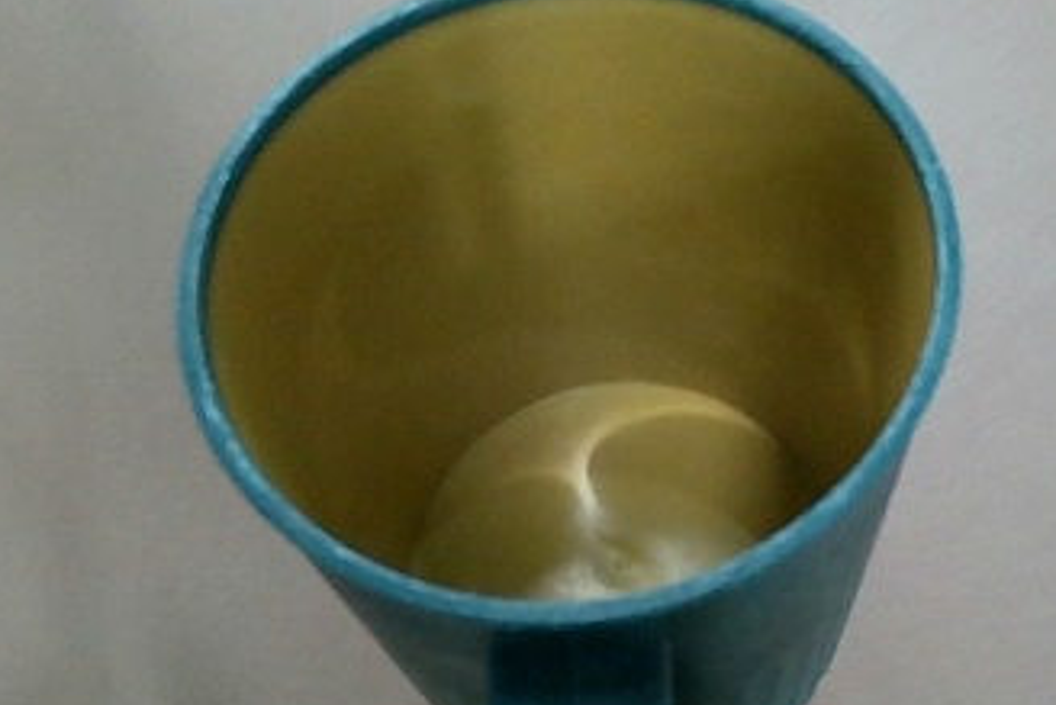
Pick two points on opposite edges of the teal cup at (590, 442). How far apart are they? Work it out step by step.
Real size ≈ 6.8 cm
Opposite edges: (340, 592), (954, 226)
Size in the image = √((954 − 340)² + (592 − 226)²) = 715 px
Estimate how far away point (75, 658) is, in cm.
30.8
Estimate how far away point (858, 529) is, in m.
0.13
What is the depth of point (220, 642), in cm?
30.1
